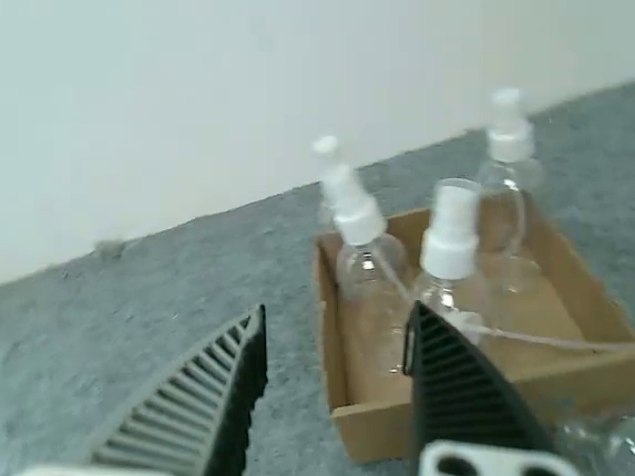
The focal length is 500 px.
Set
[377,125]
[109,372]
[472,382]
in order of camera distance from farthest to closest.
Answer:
[377,125] > [109,372] > [472,382]

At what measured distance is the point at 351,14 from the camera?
1.645ft

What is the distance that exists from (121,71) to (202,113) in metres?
0.089

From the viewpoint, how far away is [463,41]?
531mm

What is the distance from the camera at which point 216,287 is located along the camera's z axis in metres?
0.492

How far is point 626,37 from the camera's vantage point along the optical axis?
1.779 ft

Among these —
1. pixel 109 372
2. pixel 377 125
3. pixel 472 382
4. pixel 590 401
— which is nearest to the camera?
pixel 472 382

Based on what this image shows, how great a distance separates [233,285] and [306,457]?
7.70 inches

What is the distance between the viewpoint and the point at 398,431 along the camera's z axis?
1.000ft

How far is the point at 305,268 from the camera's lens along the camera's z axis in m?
0.481

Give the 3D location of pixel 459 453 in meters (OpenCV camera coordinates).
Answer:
(0.021, 0.032, 0.075)

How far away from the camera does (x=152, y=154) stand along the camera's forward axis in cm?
56.2

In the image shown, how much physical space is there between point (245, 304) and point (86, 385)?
15.3cm

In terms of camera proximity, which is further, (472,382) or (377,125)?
(377,125)

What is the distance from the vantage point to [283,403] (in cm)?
37.3

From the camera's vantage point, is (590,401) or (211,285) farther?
(211,285)

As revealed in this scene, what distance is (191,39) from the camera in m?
0.497

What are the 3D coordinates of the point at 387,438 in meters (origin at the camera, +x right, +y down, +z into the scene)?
(0.043, 0.123, 0.309)

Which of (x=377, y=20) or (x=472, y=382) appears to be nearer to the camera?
(x=472, y=382)

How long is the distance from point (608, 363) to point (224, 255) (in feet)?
1.186

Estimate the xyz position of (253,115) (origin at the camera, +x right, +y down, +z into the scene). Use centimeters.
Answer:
(-7.1, -13.6, 55.2)

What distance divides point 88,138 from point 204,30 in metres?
0.175

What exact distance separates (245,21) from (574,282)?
0.378 metres
